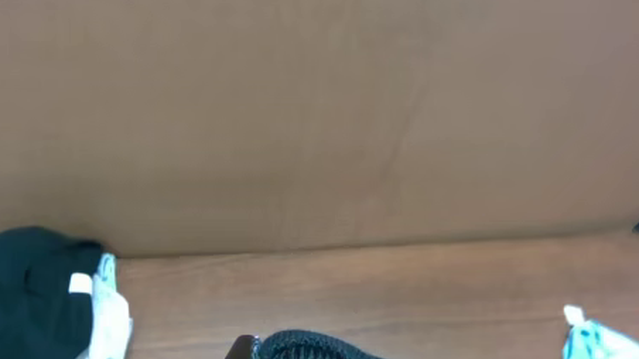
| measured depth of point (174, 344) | 65.0cm |
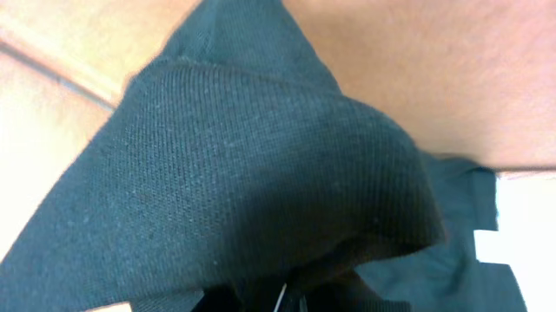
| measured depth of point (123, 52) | 26.5cm |
